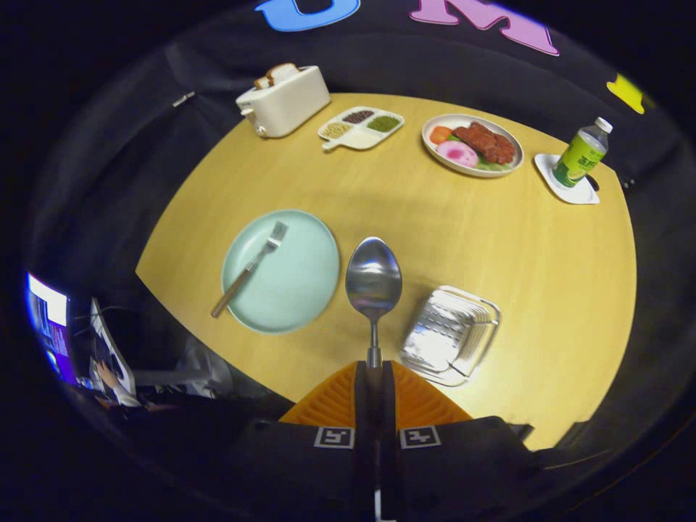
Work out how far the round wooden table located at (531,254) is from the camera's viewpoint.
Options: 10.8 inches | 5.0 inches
10.8 inches
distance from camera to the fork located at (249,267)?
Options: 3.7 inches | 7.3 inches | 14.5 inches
14.5 inches
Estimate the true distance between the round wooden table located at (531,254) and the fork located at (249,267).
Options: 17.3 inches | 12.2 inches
17.3 inches
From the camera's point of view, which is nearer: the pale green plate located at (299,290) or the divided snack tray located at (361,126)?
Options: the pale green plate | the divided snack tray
the pale green plate
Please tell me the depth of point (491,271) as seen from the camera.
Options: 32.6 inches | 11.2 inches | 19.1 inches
11.2 inches
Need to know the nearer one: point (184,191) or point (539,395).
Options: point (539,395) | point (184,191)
point (539,395)
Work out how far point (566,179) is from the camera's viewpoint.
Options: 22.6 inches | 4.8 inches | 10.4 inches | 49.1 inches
10.4 inches
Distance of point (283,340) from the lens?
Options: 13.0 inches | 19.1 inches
13.0 inches
